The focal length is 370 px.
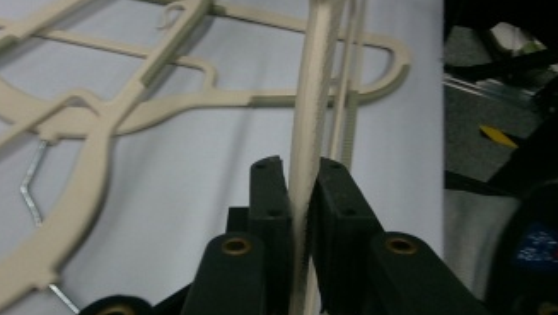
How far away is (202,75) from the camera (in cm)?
23.2

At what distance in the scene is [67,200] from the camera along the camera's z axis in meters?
0.176

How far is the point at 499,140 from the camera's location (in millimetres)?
1193

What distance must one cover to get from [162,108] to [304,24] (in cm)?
12.5

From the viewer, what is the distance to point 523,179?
454 millimetres

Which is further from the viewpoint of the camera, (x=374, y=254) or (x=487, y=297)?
(x=487, y=297)

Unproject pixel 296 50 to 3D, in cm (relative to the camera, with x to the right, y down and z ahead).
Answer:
(1.2, -7.5, 26.0)

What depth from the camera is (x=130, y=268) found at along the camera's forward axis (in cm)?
16.9

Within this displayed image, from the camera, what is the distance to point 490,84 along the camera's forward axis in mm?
1258

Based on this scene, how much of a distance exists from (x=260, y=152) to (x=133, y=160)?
0.070 m

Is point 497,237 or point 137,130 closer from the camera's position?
point 137,130

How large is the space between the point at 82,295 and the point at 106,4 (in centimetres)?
18.7

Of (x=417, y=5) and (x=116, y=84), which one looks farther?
(x=417, y=5)

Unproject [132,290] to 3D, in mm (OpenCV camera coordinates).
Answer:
(-67, 61, 165)

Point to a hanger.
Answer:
(311, 111)

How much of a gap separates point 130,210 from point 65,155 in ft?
0.151

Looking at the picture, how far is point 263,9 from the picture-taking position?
0.272 metres

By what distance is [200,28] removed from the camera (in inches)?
9.89
